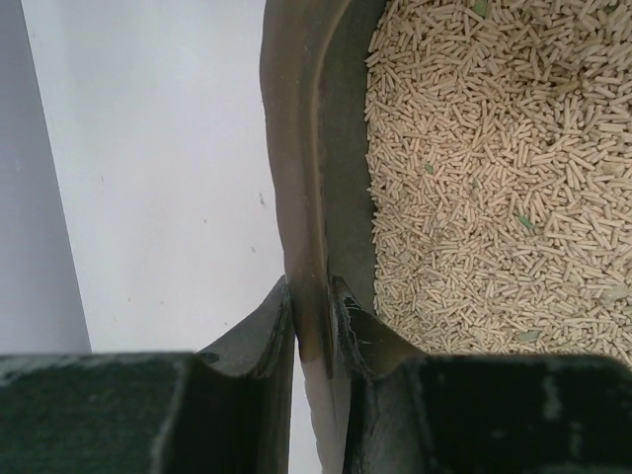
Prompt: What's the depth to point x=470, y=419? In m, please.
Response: 0.031 m

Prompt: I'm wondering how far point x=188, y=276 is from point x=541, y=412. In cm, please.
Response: 30.8 cm

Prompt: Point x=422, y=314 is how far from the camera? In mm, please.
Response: 198 mm

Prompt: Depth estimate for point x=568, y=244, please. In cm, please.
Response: 15.9 cm

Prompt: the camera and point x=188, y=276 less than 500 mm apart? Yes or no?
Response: yes

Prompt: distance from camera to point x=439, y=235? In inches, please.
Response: 7.2 in

